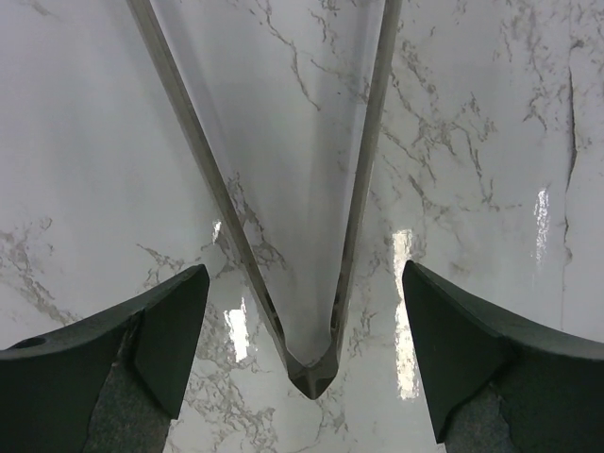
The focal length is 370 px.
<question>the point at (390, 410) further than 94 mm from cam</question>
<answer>Yep</answer>
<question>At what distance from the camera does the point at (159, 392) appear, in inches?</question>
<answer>4.1</answer>
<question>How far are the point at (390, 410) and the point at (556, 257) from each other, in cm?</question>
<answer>10.8</answer>
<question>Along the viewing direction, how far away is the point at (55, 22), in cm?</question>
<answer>15.4</answer>
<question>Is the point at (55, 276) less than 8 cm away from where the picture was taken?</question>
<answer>Nope</answer>
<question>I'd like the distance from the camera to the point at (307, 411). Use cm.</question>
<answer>18.3</answer>
